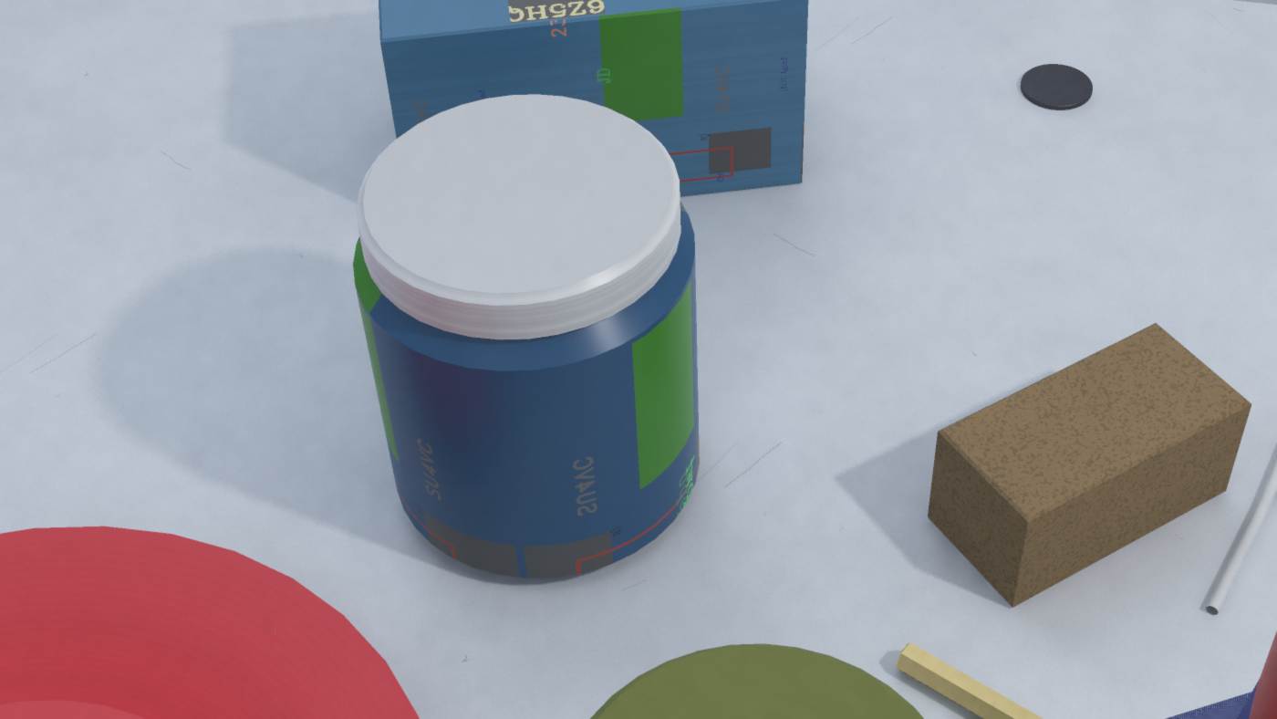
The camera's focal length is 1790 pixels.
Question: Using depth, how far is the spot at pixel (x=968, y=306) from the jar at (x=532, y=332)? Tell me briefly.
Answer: Best guess: 7.3 in.

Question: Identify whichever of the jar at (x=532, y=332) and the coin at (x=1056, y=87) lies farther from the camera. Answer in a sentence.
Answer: The coin is deeper.

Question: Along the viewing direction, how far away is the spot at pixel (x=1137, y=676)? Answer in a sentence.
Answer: It's 18.0 in away.

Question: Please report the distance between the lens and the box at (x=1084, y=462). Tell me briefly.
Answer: About 18.1 in from the camera.

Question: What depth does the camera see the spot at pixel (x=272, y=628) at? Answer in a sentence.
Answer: I'd say 18.1 in.

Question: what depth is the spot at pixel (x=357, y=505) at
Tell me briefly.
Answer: Estimated at 19.9 in.

